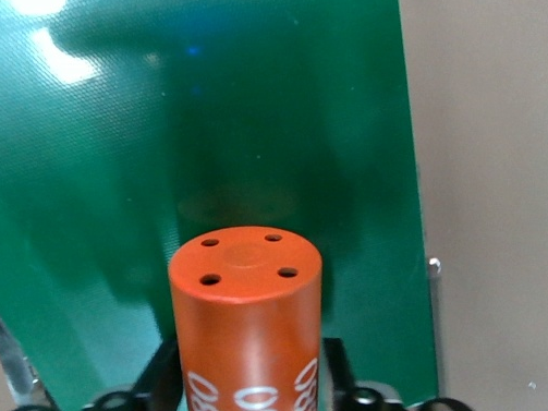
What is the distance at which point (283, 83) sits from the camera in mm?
126

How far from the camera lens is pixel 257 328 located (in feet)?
0.362

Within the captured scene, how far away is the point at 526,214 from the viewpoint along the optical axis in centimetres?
24.3

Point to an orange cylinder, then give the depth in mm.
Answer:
[245,349], 112 mm

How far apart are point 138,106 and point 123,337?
0.084 m

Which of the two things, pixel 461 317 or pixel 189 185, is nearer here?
pixel 189 185

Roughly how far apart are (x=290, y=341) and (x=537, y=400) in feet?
0.949

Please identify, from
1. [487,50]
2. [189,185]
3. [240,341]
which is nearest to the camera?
[240,341]

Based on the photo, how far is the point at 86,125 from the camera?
123mm

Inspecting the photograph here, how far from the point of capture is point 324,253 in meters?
0.151

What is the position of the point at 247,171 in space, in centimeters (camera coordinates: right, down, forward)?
(-0.8, -1.1, 13.5)

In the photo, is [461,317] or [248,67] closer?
[248,67]

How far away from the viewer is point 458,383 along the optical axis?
0.288 meters

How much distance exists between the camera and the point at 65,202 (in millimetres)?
132

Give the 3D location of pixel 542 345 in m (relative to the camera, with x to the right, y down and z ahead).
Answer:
(0.184, 0.096, 0.286)

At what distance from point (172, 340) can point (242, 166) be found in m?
0.072

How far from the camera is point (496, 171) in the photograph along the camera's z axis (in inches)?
9.00

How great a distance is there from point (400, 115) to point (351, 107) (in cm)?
1.7
